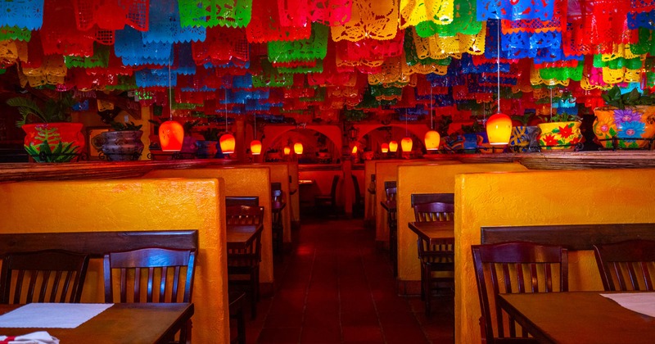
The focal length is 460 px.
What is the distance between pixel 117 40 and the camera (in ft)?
13.2

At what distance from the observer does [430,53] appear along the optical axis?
14.2 feet

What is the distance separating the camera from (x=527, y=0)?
3.06 m

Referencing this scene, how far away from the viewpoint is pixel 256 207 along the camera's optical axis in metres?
4.70

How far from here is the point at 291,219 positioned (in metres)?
10.5

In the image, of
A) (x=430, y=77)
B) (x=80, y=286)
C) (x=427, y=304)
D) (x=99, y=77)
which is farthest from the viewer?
(x=430, y=77)

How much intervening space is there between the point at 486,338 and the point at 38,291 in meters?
2.71

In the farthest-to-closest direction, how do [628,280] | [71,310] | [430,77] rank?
[430,77], [628,280], [71,310]

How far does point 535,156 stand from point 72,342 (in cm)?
480

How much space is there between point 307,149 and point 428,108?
10848 mm

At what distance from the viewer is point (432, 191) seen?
5219 millimetres

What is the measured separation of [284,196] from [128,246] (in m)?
5.88

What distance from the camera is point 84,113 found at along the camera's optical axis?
1022 centimetres

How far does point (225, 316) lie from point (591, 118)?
1379cm

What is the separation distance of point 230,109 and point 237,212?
496 cm

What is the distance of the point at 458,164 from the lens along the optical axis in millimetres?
5340

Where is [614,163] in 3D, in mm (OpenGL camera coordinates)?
(2161, 65, -3443)

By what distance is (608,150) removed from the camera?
153 inches

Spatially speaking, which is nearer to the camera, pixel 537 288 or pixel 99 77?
pixel 537 288

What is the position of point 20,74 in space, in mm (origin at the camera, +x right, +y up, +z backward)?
(-3450, 1101, -5145)

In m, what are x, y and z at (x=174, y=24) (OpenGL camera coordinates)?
(-1.17, 1.13, -3.52)

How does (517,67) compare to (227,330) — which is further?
(517,67)
